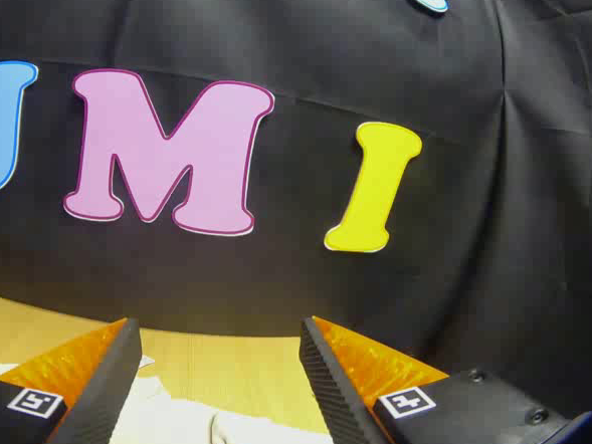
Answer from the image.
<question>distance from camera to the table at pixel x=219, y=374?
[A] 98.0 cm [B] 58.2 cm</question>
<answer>[B]</answer>
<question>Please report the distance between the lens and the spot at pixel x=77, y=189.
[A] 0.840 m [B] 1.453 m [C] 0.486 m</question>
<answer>[C]</answer>
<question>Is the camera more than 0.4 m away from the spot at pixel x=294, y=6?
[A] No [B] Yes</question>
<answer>[B]</answer>
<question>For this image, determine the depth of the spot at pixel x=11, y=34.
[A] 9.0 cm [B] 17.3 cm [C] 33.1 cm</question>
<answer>[C]</answer>
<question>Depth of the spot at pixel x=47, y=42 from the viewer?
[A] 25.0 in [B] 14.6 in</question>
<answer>[B]</answer>
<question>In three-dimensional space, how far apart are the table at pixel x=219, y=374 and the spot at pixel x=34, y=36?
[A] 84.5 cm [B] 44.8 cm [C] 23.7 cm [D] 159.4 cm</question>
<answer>[A]</answer>
